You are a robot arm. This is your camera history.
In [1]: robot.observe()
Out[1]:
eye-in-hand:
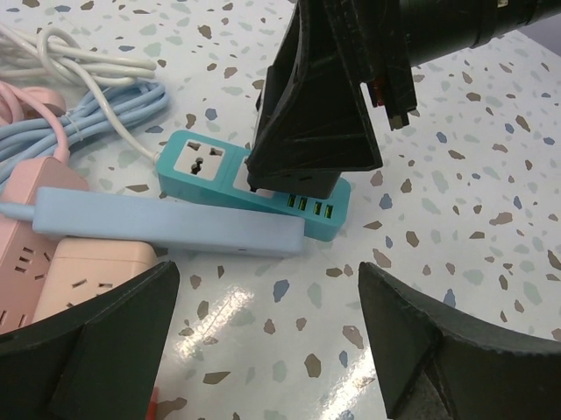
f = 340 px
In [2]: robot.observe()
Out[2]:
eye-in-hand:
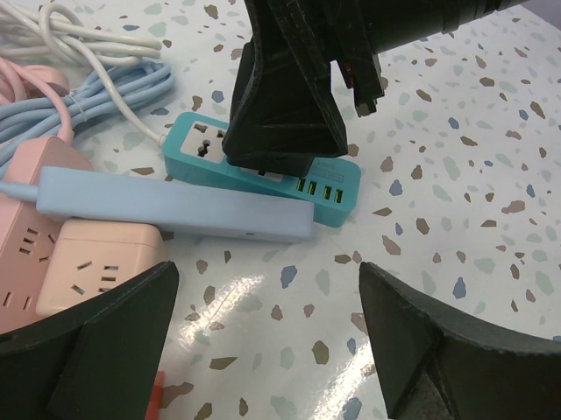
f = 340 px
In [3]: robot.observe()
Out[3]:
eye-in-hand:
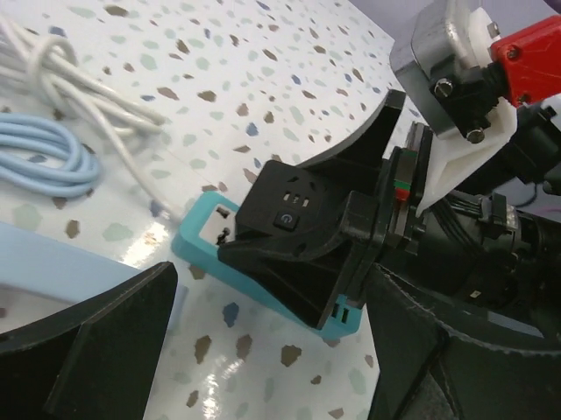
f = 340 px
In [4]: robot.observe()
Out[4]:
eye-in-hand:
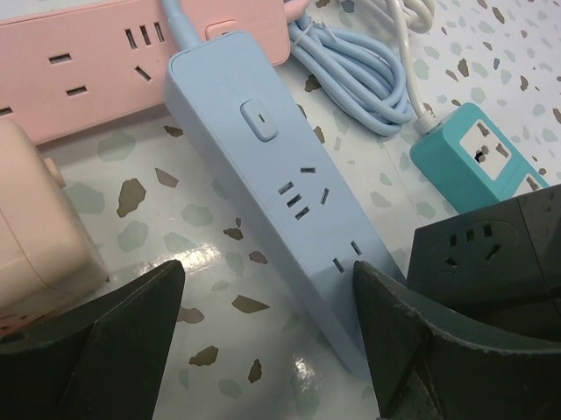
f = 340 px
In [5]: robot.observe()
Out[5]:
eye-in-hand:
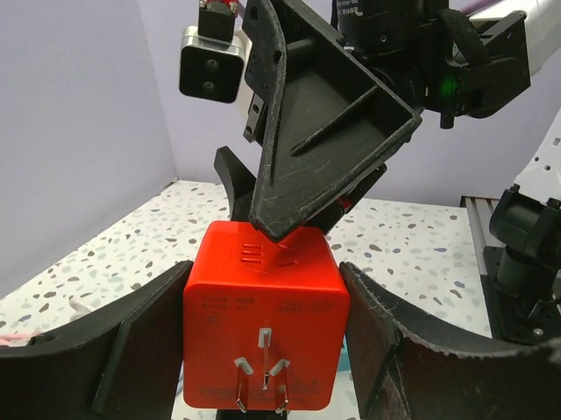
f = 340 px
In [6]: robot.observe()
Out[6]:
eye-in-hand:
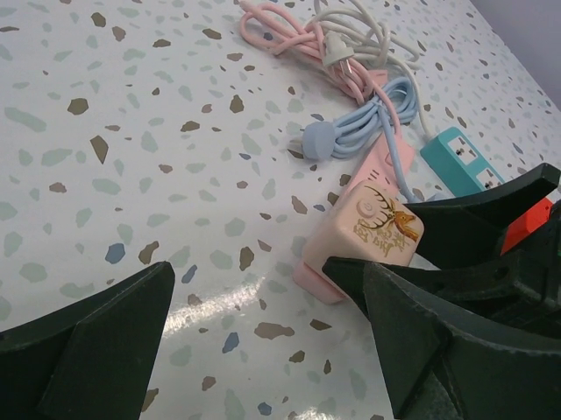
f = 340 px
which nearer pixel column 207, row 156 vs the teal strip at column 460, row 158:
Pixel column 207, row 156.
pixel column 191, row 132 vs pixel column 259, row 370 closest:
Pixel column 259, row 370.
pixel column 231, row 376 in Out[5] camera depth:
12.6 centimeters.
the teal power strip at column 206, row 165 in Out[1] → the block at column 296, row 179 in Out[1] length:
9.3 centimeters.
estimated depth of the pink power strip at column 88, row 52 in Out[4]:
13.8 centimeters.
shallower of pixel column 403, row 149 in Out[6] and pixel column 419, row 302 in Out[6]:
Pixel column 419, row 302 in Out[6].
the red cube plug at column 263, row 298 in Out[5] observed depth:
11.8 centimeters.
